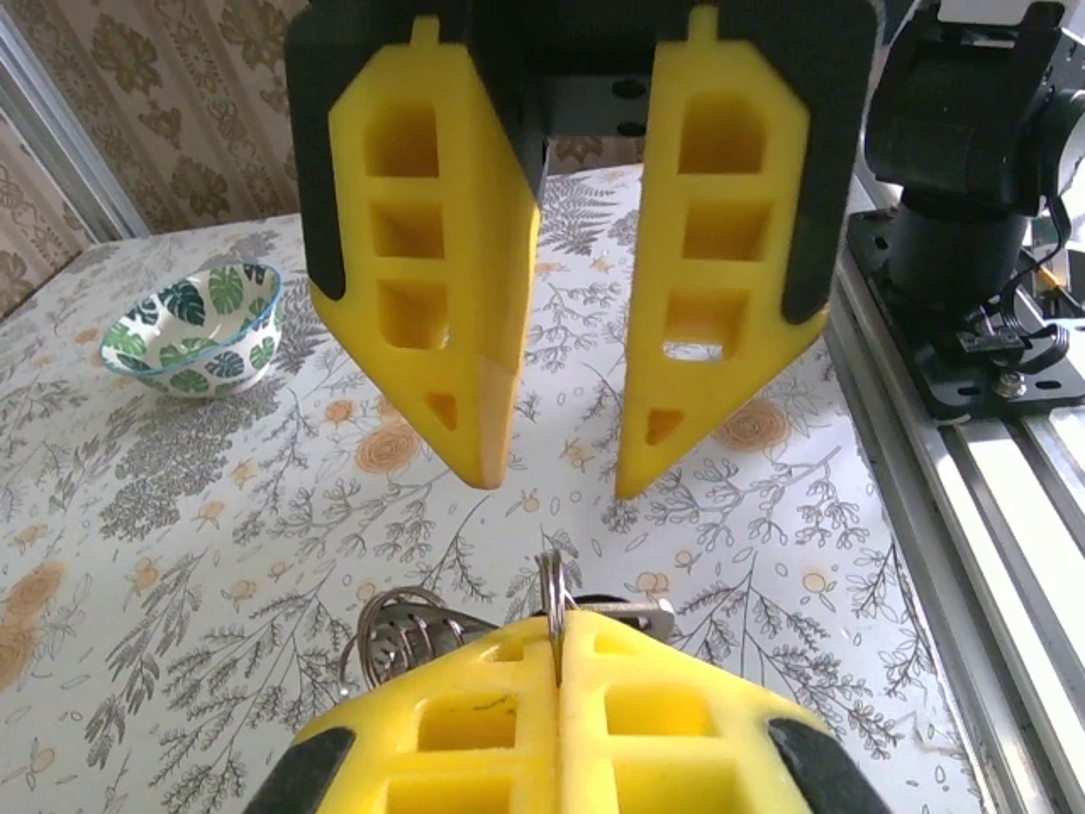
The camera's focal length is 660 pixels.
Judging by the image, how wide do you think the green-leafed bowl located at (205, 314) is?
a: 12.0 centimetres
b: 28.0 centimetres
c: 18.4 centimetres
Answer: a
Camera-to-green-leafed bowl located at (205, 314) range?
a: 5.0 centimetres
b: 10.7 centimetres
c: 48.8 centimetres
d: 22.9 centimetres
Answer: c
